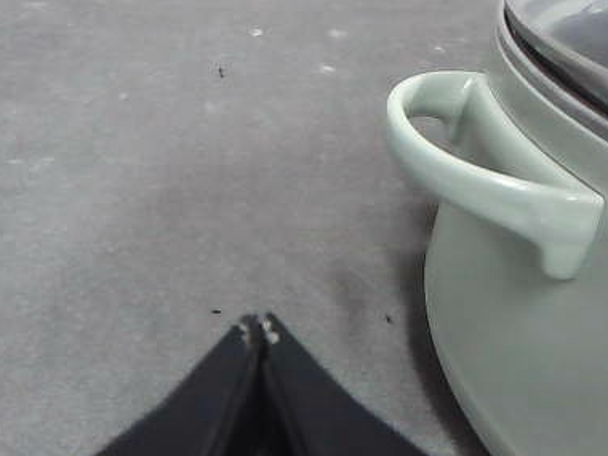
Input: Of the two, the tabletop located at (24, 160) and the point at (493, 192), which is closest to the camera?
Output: the point at (493, 192)
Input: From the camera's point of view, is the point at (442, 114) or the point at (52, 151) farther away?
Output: the point at (52, 151)
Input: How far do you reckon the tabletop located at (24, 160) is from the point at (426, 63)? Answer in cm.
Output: approx. 29.5 centimeters
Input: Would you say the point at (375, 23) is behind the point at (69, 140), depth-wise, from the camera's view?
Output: yep
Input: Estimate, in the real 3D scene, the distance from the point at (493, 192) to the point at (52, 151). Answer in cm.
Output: approx. 29.3 centimeters
